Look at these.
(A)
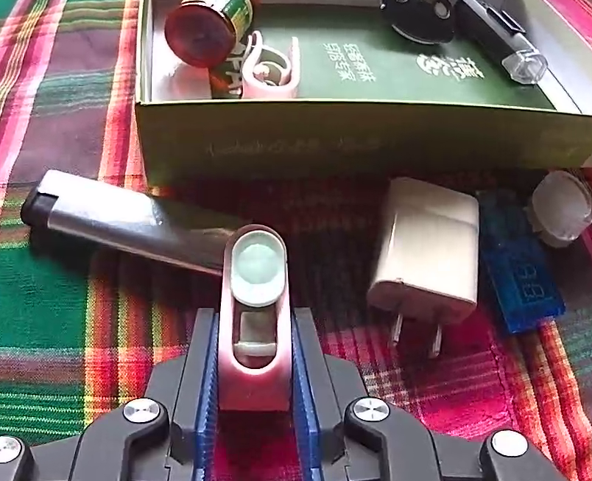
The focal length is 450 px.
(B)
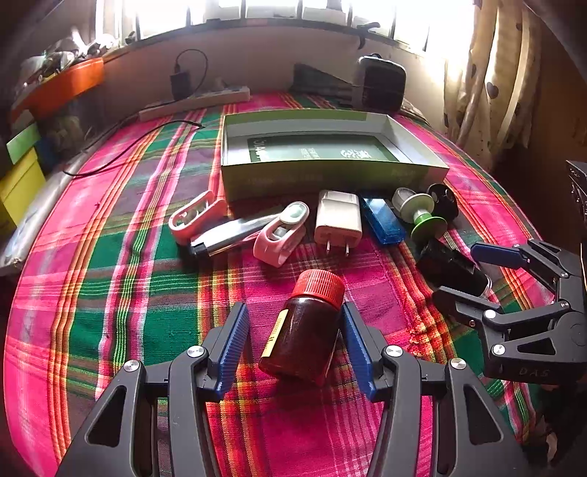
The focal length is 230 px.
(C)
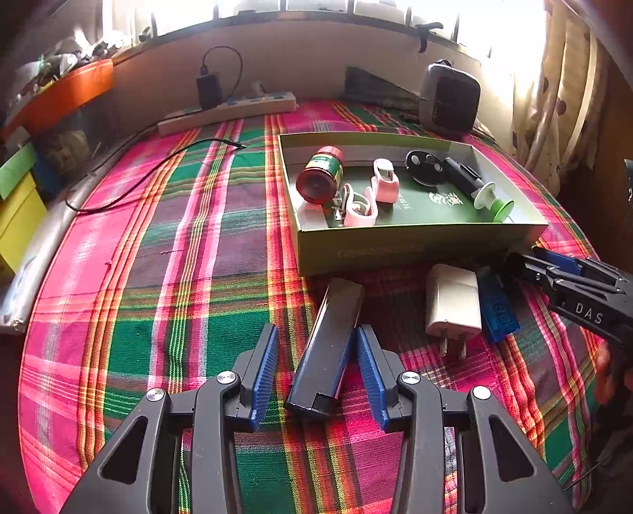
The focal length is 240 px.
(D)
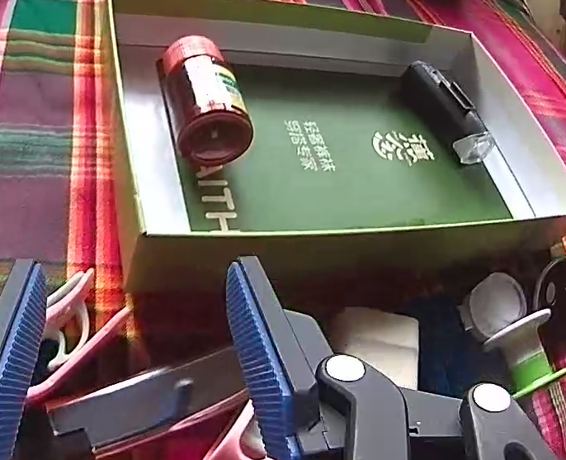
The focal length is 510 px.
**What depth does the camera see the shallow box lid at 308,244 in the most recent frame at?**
6.7 inches

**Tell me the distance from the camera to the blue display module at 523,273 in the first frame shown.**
5.5 inches

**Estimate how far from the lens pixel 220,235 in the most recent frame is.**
6.0 inches

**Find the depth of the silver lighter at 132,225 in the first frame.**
5.2 inches

